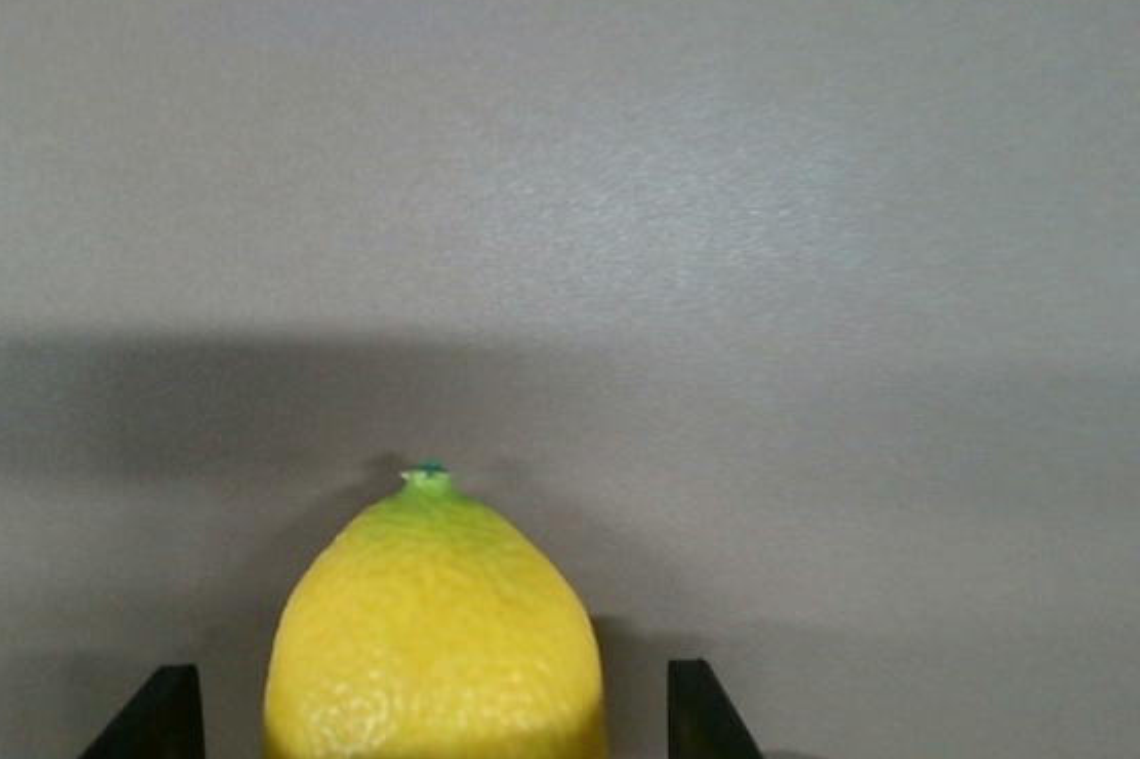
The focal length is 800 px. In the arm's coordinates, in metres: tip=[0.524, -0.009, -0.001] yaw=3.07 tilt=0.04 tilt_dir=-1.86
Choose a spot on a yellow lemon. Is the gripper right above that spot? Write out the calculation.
Yellow lemon: pixel (435, 680)
Where the gripper would land: (436, 673)
Gap right in the picture ≈ 0.003 m
Gap up in the picture ≈ 0.020 m
Picture right, in the arm's axes = (cos(yaw), sin(yaw)) = (cos(3.07), sin(3.07)) = (-0.997, 0.072)
Picture up, in the arm's axes = (-sin(yaw), cos(yaw)) = (-0.072, -0.997)
Move = gap right * picture right + gap up * picture up = 0.003 * (-0.997, 0.072) + 0.020 * (-0.072, -0.997) = (-0.004, -0.020) m
Goal = tip + move = (0.524, -0.009) + (-0.004, -0.020) = (0.520, -0.029) m
Distance to move = sqrt((-0.004)^2 + (-0.020)^2) = 0.02040 m
Lined up (within 0.02 m)? 0.02040 >= 0.02, so no
